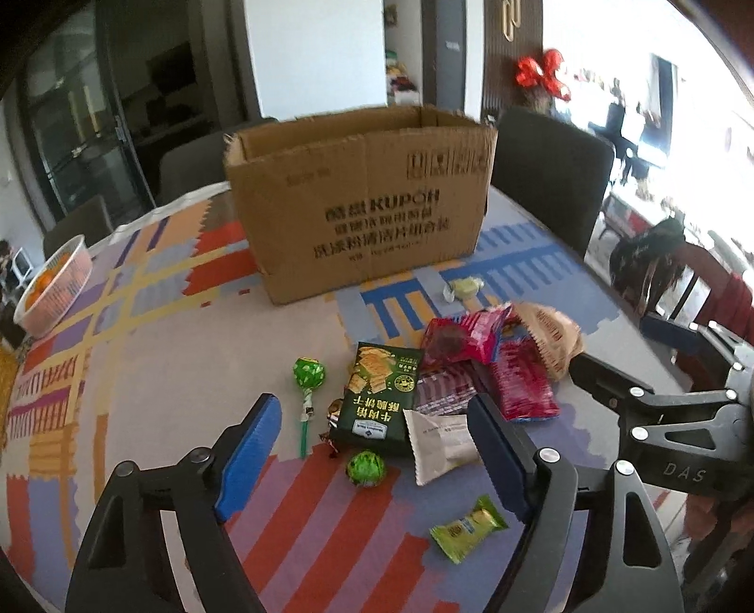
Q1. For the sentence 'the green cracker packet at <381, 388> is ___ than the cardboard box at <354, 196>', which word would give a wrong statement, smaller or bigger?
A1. Bigger

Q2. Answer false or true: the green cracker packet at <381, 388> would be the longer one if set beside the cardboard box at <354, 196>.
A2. False

